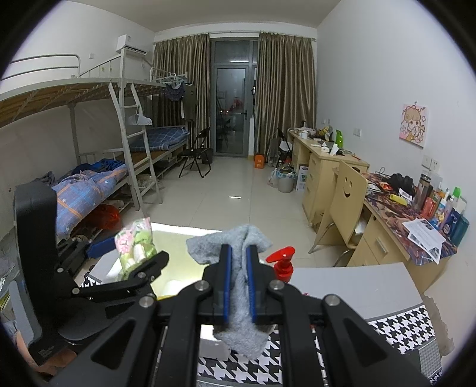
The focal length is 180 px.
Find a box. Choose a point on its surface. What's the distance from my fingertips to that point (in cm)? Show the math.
Where the fingertips would meet: at (239, 253), depth ≈ 12.9 cm
Box: at (300, 182), depth ≈ 241.6 cm
Forward = object depth - fingertip depth = 241.6 - 12.9 = 228.7 cm
Right of the fingertips ≈ 85.0 cm
Down from the fingertips ≈ -32.4 cm
Distance = √(forward² + right² + down²) = √(228.7² + 85.0² + (-32.4)²) = 246.1 cm
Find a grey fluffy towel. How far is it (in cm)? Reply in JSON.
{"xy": [245, 338], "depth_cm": 7.9}
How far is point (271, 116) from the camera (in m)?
3.19
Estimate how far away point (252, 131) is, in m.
3.52
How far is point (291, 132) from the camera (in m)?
2.80
